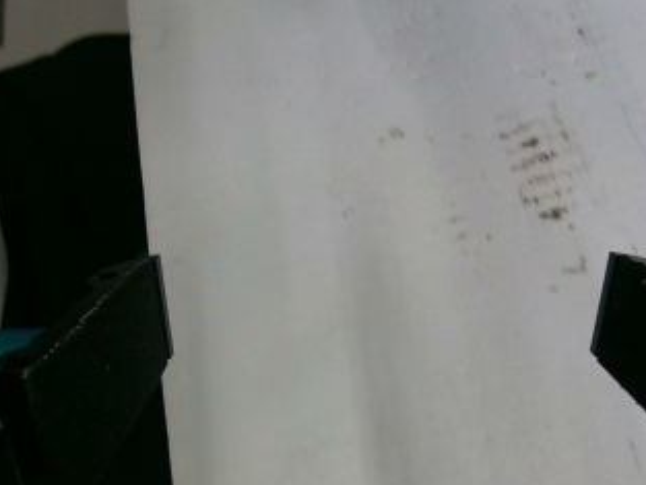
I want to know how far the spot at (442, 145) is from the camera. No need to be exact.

I'd estimate 0.27 m.

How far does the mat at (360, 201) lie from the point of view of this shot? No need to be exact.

Somewhere near 0.27 m.

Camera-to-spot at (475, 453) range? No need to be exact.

About 0.23 m from the camera.

